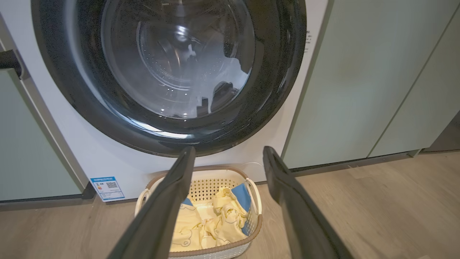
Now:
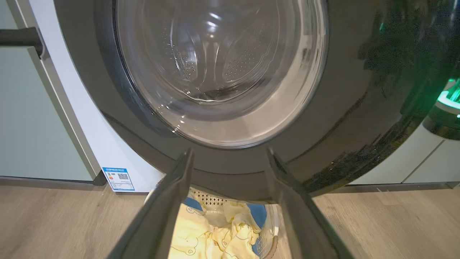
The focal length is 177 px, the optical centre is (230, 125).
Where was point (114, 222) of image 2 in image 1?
[108, 230]
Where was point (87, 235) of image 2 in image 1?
[82, 247]
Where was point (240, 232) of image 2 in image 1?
[229, 217]
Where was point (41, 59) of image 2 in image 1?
[21, 79]
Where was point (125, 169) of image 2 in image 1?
[113, 178]
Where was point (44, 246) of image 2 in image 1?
out of view
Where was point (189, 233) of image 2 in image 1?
[183, 226]
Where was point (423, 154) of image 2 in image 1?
[380, 130]
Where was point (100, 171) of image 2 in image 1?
[88, 183]
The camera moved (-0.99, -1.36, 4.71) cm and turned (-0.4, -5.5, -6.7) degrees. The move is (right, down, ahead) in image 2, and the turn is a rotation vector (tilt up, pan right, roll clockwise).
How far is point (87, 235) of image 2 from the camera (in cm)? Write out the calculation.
Match in image 1: (82, 247)
Lens distortion: too large to triangulate
Depth ~ 47.9 cm
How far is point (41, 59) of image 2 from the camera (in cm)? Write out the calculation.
Match in image 1: (21, 79)
Lens distortion: too large to triangulate
Depth ~ 31.4 cm
